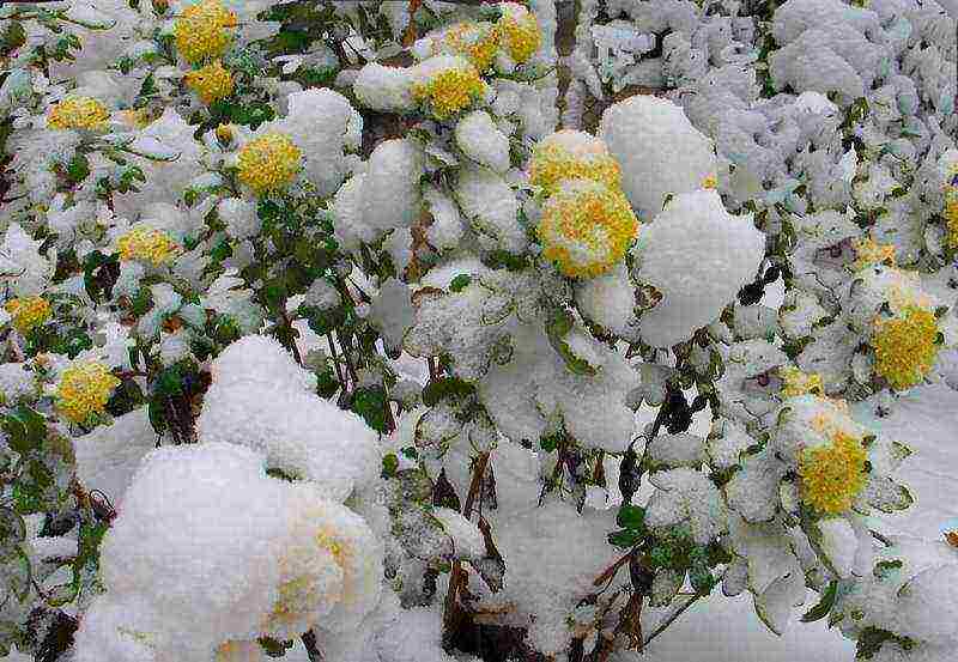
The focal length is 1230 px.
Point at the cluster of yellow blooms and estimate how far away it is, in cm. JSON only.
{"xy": [581, 204], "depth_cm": 75.2}
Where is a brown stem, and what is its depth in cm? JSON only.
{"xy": [458, 564], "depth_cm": 98.4}
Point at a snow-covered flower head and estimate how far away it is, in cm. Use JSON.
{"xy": [656, 151], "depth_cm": 85.4}
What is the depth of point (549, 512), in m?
1.085
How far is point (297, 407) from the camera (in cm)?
73.5
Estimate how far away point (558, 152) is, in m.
0.801
